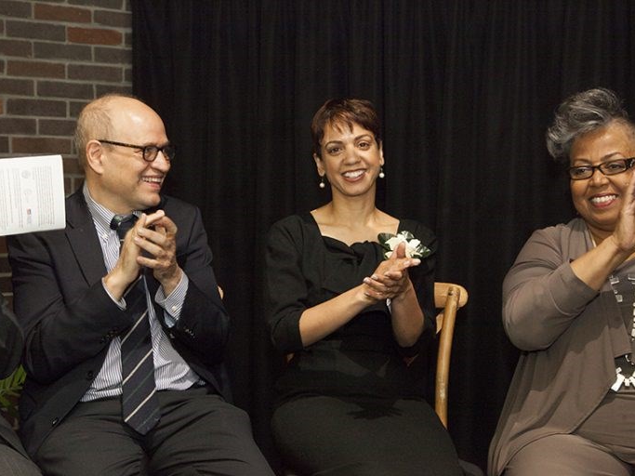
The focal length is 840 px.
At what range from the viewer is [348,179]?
264 centimetres

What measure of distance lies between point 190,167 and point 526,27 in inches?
55.2

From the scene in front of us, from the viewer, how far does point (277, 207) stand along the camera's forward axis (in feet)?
10.9

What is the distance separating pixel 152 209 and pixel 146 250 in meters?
0.41

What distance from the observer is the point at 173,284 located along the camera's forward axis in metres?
2.30

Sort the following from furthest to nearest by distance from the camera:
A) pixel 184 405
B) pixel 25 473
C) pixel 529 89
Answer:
pixel 529 89 > pixel 184 405 > pixel 25 473

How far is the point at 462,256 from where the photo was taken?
10.6 feet

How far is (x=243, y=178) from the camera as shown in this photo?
3.33 metres

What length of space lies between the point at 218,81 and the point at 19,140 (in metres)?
0.84

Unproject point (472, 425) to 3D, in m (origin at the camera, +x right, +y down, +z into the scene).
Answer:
(0.61, 0.73, 3.28)

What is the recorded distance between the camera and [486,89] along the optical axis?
3.16m

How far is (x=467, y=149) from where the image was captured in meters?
3.19

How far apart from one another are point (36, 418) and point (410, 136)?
172 centimetres

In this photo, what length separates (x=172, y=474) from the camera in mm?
2224

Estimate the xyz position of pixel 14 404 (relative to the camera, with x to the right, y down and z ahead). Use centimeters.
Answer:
(-118, 65, 327)

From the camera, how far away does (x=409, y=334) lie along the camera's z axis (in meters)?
2.47

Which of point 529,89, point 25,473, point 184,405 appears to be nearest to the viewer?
point 25,473

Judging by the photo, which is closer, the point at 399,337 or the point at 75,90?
the point at 399,337

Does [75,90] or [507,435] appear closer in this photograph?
[507,435]

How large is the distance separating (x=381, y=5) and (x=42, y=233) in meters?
1.58

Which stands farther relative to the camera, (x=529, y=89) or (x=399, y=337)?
(x=529, y=89)

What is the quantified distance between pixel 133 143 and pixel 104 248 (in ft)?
1.05

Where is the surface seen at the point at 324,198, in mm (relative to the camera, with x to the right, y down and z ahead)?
(29, -154, 3275)
